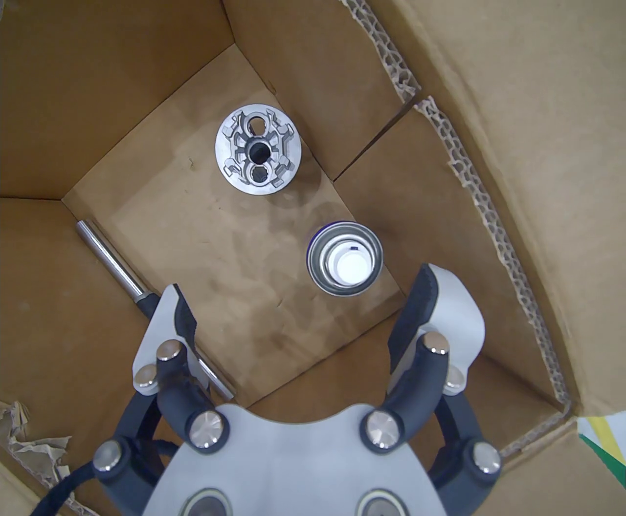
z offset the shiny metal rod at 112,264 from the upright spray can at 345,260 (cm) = 9.3
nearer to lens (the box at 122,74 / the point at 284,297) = box at 122,74
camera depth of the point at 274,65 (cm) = 14.9
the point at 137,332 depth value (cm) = 20.7
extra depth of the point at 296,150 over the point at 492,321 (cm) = 4.7
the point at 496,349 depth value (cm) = 12.6
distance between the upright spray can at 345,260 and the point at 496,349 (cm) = 10.0
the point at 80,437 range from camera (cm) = 12.8
